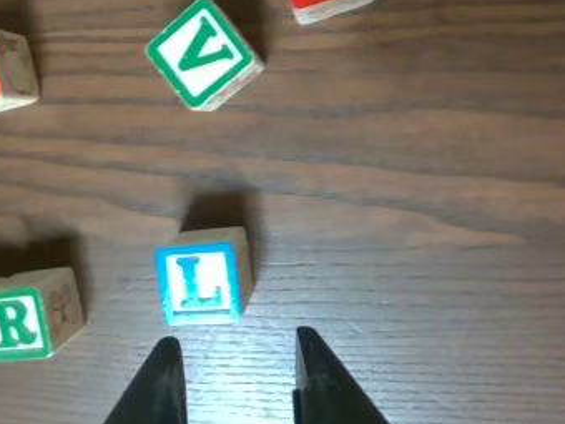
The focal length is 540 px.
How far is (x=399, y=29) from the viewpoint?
207 millimetres

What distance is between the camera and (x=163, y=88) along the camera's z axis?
0.719 ft

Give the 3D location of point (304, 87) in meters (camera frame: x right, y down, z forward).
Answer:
(0.008, -0.050, 0.214)

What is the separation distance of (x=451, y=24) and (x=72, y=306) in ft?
0.634

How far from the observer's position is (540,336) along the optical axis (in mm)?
222

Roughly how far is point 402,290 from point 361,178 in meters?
0.048

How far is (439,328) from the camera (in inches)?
8.86

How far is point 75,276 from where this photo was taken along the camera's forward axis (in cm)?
23.8

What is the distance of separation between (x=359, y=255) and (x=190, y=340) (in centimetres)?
8.2

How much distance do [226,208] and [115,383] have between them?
0.098m

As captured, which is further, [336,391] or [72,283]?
[72,283]

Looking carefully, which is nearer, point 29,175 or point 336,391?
point 336,391

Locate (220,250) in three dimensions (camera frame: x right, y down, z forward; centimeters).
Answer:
(-2.3, 1.4, 19.7)

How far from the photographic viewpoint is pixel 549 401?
0.226 metres

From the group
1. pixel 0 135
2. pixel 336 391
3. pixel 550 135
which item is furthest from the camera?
pixel 0 135

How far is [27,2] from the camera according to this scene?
0.218 metres

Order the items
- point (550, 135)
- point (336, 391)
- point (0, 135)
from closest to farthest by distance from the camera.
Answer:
point (336, 391), point (550, 135), point (0, 135)

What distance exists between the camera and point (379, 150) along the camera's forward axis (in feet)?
0.706

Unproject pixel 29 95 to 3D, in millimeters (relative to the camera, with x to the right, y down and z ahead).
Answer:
(-107, -49, 215)

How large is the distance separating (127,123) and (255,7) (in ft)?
0.235

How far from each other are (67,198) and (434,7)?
0.170m

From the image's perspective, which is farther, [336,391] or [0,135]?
[0,135]

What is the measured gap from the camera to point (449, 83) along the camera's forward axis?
0.209m
